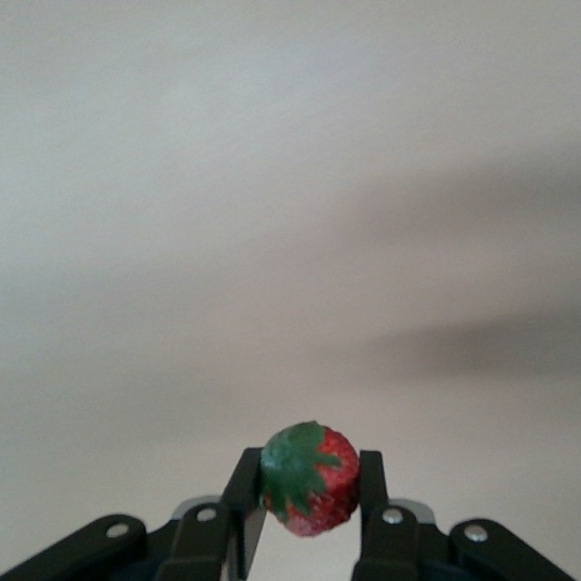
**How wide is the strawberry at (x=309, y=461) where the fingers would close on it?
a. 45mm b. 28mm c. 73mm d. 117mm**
b

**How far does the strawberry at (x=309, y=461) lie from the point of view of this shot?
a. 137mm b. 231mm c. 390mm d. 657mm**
a

